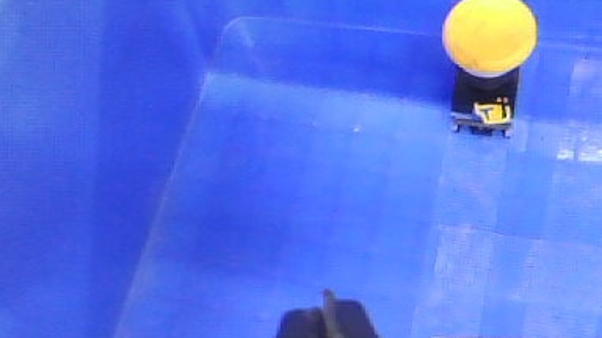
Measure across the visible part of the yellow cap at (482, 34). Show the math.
Physical size ~ 3.8 cm
Endpoints: (442, 34), (536, 34)
Size in pixels = 536 - 442 = 94 px
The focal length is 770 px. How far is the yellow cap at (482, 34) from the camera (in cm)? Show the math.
Distance = focal length * physical size / size in pixels = 770 * 3.8 / 94 = 31.1 cm
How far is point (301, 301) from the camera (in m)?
0.370
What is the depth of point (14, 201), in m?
0.286
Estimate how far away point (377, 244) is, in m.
0.376
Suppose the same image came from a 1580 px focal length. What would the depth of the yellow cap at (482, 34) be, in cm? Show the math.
Distance = focal length * physical size / size in pixels = 1580 * 3.8 / 94 = 63.9 cm
